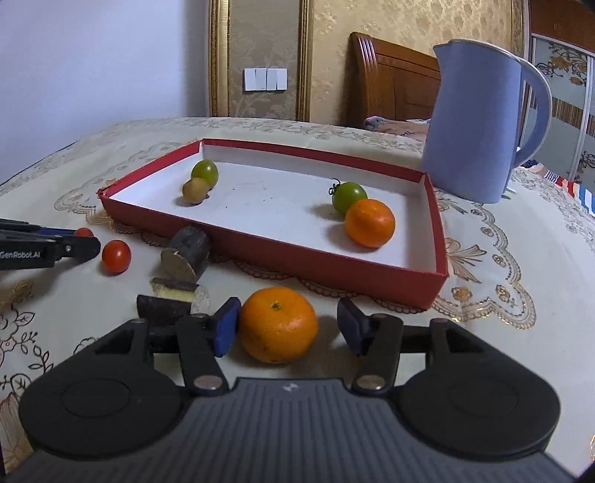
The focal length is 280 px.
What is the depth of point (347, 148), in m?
0.468
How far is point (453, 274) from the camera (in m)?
0.203
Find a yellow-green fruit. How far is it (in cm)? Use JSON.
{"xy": [195, 190], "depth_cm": 27.2}
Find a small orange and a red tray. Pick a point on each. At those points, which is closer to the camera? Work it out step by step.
Small orange: pixel (277, 331), depth ~ 11.5 cm
Red tray: pixel (269, 213), depth ~ 27.0 cm
Compare the depths: 11.5 < 27.0
Closer to the camera: small orange
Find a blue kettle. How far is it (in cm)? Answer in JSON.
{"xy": [469, 158], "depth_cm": 31.2}
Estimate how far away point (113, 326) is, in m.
0.151
